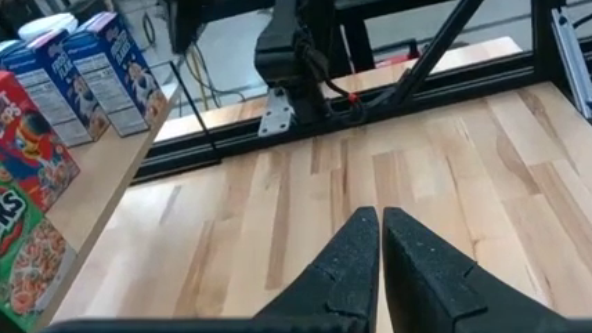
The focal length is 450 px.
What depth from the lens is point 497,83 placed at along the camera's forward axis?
627mm

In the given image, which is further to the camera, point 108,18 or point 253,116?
point 253,116

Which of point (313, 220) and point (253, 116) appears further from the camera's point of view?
point (253, 116)

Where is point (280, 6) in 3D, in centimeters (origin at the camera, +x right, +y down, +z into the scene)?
(-2.2, -22.8, 63.3)

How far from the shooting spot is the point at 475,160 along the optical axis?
0.534 m

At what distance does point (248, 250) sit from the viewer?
1.773 feet

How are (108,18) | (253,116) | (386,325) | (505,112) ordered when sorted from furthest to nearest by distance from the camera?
(253,116) > (505,112) > (108,18) > (386,325)

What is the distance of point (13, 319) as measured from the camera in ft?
1.031

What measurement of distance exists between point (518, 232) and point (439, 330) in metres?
0.422

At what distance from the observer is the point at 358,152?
0.627 metres

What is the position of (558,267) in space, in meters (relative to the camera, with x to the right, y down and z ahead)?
(0.238, 0.092, 0.388)

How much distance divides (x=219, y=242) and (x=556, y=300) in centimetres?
37.8

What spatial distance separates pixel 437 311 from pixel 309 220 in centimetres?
48.7

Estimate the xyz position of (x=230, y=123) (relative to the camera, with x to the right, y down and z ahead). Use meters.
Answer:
(-0.113, -0.076, 0.796)

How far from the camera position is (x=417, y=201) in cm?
51.3

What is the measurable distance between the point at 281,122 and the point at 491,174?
13.20 inches

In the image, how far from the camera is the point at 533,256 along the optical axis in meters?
0.406

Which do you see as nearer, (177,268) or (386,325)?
(386,325)

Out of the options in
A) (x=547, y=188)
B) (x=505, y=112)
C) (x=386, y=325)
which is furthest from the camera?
(x=505, y=112)

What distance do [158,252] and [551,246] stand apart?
457mm

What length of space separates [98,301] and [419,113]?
489mm

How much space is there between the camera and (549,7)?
0.555 meters

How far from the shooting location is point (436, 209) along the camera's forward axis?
0.493 m
